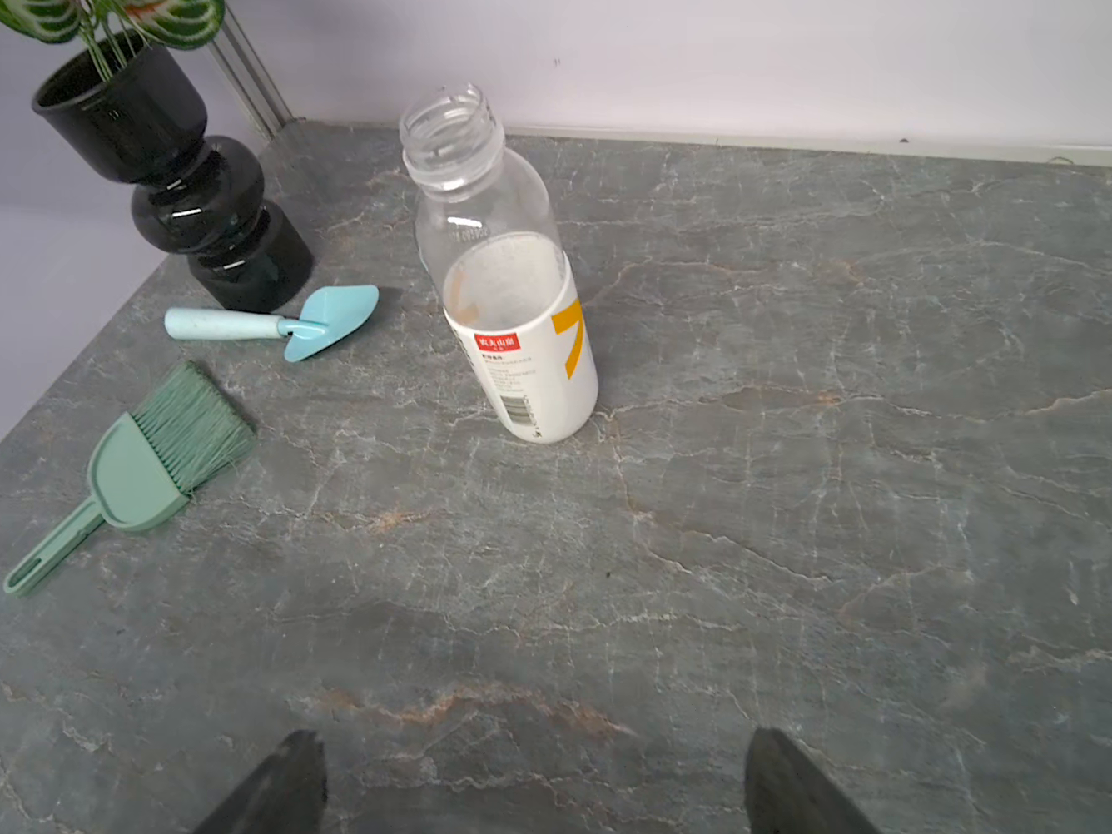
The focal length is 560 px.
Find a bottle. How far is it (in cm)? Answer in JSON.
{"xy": [490, 249], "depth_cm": 24.1}
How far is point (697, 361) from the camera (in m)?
0.355
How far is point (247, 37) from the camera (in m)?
0.616
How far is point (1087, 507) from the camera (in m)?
0.260
